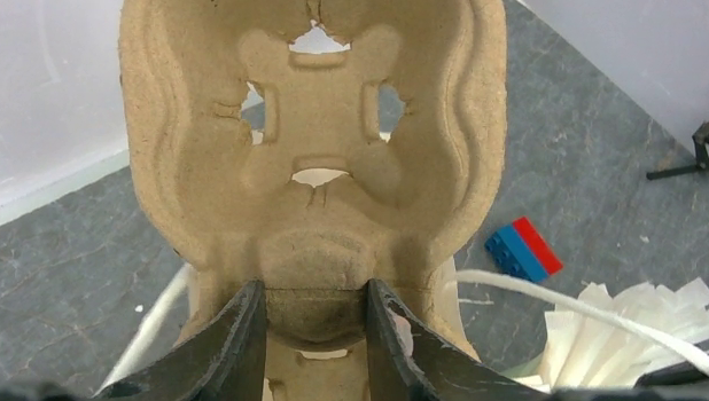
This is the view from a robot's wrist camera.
the point at (308, 233)-the point at (317, 165) closer to camera: the point at (308, 233)
the point at (589, 47)-the point at (391, 283) closer to camera: the point at (391, 283)
the point at (347, 71)-the point at (445, 214) closer to camera: the point at (445, 214)
lens-to-point at (410, 127) distance: 15 cm
